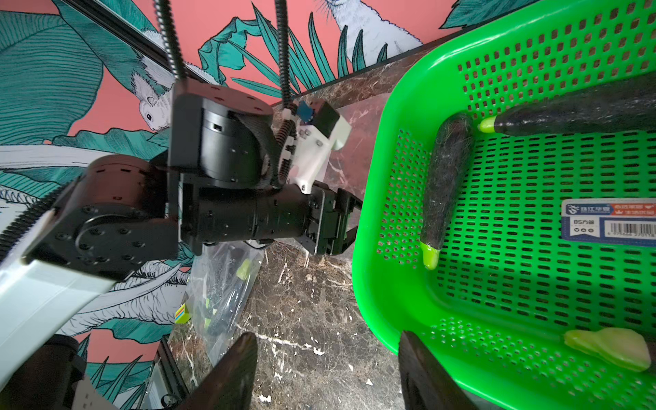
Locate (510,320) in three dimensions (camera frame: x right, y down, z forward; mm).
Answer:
(165, 91, 204)

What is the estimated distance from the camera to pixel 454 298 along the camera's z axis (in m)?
0.239

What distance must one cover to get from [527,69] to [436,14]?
212 millimetres

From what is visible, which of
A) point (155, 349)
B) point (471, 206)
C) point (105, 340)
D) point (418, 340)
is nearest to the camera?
point (418, 340)

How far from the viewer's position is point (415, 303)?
226 millimetres

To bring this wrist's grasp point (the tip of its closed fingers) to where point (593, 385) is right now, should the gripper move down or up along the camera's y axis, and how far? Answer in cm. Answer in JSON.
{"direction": "down", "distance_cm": 4.7}

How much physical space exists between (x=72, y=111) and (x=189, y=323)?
0.556 meters

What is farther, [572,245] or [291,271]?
[291,271]

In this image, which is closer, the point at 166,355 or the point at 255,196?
the point at 255,196

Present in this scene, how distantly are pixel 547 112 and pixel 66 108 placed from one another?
87.5cm

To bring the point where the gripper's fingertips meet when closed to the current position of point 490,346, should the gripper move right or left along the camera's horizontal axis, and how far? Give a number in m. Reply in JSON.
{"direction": "right", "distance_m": 0.124}

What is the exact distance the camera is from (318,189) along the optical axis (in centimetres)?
22.0

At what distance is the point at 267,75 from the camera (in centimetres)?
59.3

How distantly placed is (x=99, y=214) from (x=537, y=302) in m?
0.331

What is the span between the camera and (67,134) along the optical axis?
535 mm

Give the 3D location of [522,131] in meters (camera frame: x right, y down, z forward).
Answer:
(0.194, -0.072, 0.224)

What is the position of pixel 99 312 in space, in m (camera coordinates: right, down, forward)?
(-0.598, 0.252, 0.607)

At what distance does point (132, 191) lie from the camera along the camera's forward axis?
0.150m

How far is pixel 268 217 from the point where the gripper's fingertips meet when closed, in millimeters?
120

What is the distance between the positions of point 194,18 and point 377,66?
410 millimetres

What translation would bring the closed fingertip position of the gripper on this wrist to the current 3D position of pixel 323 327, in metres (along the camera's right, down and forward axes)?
(-0.003, 0.109, 0.244)

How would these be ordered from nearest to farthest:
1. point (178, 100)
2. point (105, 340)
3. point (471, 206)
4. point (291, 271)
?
1. point (178, 100)
2. point (471, 206)
3. point (291, 271)
4. point (105, 340)

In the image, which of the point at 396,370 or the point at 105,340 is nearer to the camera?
the point at 396,370

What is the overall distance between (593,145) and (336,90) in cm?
39.7

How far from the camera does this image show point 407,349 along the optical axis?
0.084m

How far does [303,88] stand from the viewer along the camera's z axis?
23.50 inches

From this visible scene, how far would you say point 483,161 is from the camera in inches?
10.12
